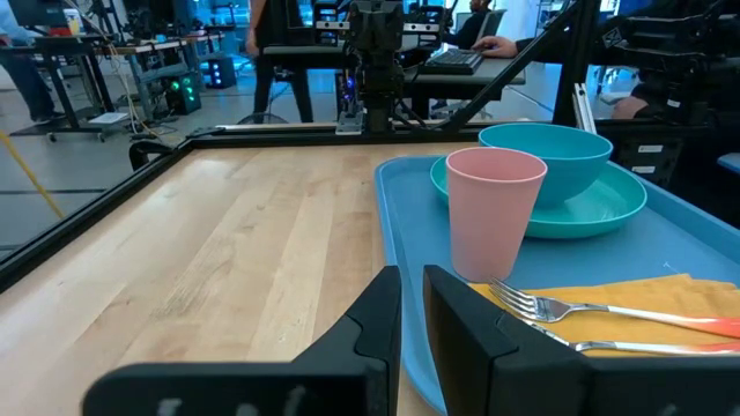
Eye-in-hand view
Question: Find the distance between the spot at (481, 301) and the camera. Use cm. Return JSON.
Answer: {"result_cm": 8.0}

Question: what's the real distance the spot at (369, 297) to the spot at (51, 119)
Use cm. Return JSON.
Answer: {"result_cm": 557.0}

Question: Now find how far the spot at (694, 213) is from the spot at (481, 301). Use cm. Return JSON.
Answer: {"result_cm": 47.2}

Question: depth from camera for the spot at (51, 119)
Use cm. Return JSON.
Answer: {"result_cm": 417.5}

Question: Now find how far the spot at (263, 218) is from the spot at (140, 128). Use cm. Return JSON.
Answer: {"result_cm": 459.8}

